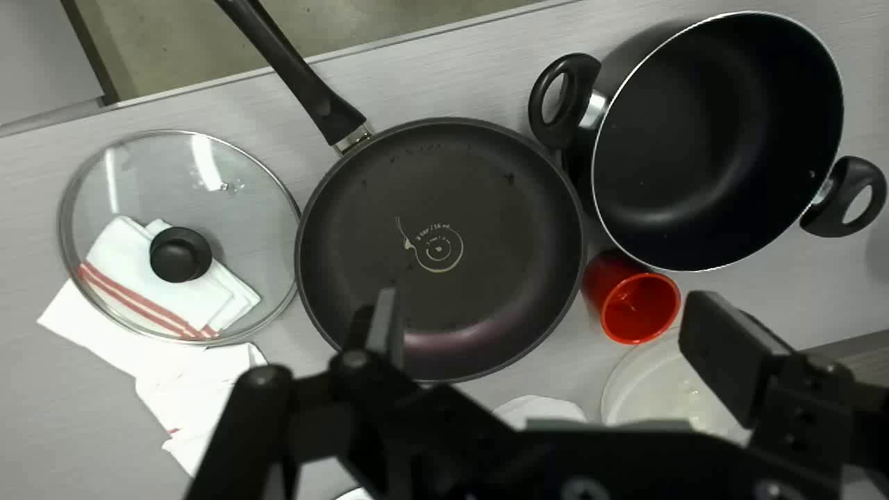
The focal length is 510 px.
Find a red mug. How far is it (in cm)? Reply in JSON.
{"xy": [634, 296], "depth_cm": 62.2}
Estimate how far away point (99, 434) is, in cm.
64.1
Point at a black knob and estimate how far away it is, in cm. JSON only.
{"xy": [180, 251], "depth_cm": 50.4}
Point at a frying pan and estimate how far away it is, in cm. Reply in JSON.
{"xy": [442, 214], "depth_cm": 57.0}
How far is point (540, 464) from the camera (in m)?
0.08
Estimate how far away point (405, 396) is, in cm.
9.9
